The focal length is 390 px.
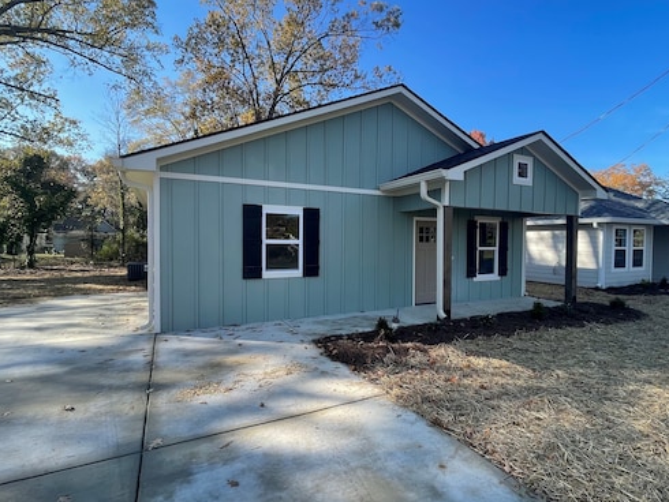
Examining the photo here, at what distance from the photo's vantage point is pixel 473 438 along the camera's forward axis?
9.83 ft

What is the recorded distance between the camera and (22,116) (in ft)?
41.8

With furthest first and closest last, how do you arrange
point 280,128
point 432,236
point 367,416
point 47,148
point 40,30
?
point 47,148 → point 40,30 → point 432,236 → point 280,128 → point 367,416

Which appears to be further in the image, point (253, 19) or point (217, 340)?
point (253, 19)

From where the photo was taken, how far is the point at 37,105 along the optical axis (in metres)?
12.7

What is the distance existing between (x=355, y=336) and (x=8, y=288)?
1187cm

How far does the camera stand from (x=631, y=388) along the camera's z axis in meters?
4.04

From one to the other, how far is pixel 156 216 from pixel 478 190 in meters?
5.73

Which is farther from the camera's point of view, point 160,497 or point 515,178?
point 515,178

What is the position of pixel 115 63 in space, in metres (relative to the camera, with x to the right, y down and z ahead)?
(-6.84, -5.88, 12.42)

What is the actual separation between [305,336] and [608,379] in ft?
13.5

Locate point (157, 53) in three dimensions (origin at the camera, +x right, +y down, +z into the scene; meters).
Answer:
(-5.74, -6.44, 12.87)

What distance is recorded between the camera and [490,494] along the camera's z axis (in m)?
2.33

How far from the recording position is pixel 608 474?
248 cm

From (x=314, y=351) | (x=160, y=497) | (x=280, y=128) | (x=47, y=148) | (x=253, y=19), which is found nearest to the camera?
(x=160, y=497)

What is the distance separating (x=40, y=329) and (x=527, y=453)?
24.7 ft

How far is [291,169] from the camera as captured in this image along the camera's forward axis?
24.3 feet

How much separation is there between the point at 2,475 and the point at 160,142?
2030 cm

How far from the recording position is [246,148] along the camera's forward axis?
701 centimetres

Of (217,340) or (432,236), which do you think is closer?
(217,340)

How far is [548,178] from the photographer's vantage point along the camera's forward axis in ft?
27.3

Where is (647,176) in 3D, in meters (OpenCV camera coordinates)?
(30.35, -7.17, 36.12)

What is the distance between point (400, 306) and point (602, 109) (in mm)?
16480
